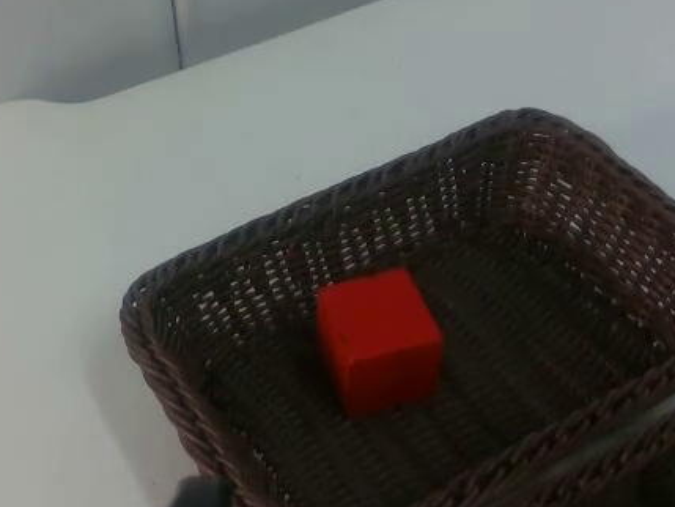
Can I get the width of the red cube at column 381, row 337 in cm?
5.6 cm
Depth to the red cube at column 381, row 337, please. (in cm)
47.2 cm
